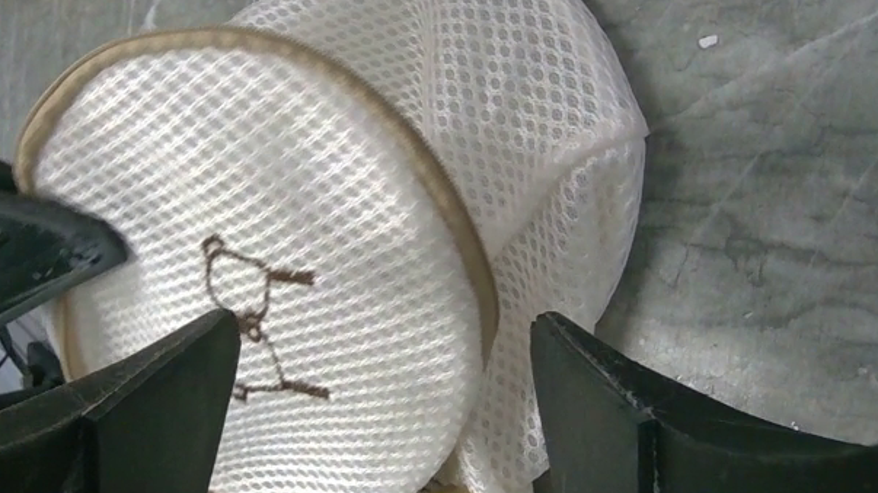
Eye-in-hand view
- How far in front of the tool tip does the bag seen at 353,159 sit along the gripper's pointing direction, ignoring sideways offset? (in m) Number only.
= 0.03
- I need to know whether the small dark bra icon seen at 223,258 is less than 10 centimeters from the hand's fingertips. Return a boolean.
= True
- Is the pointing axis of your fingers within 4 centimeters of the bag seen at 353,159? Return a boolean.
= True
